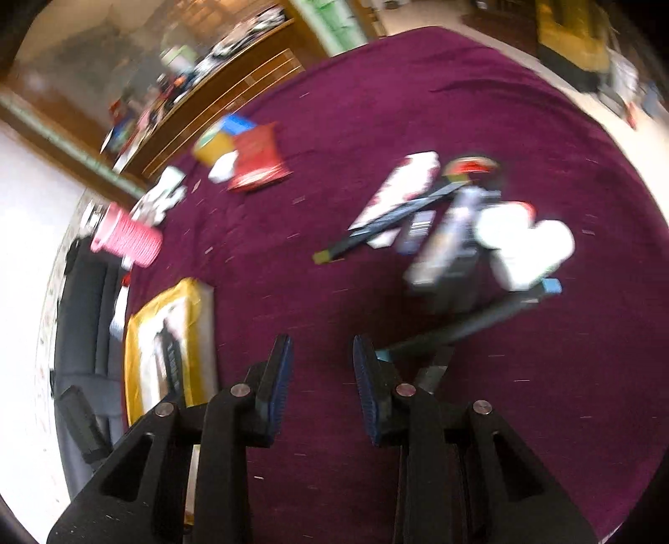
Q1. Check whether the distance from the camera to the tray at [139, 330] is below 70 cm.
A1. Yes.

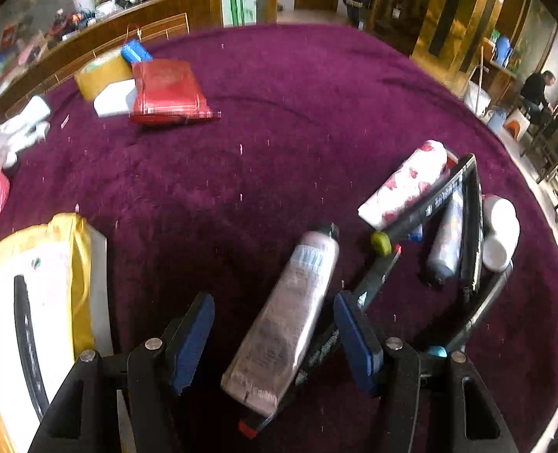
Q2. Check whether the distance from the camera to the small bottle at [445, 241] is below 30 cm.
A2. Yes.

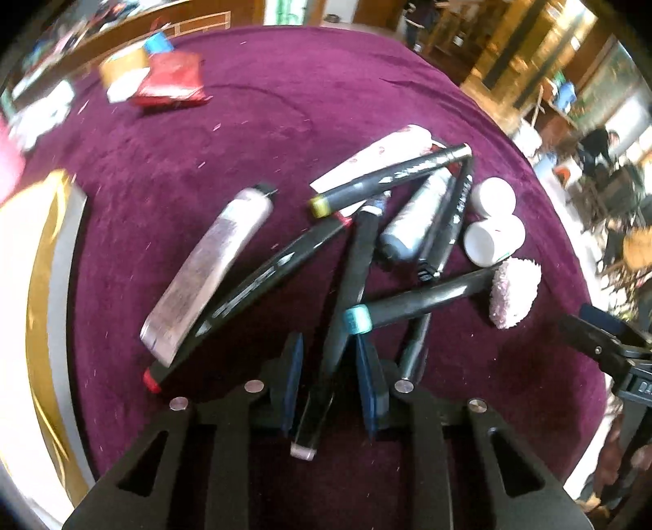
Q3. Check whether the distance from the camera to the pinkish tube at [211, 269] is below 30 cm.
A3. Yes.

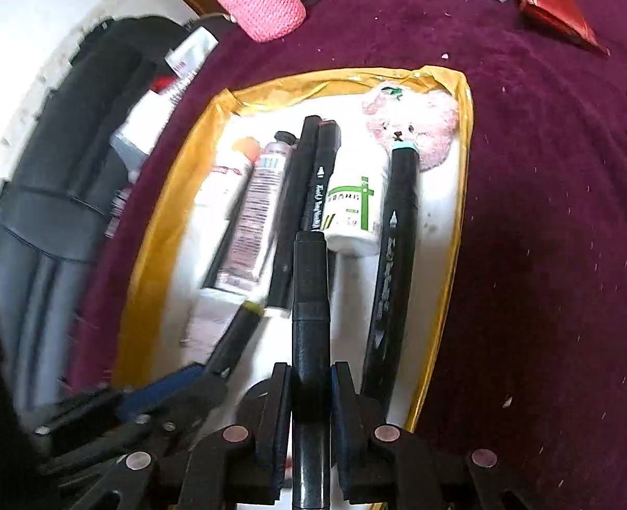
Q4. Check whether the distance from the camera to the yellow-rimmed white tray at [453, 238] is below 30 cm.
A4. Yes.

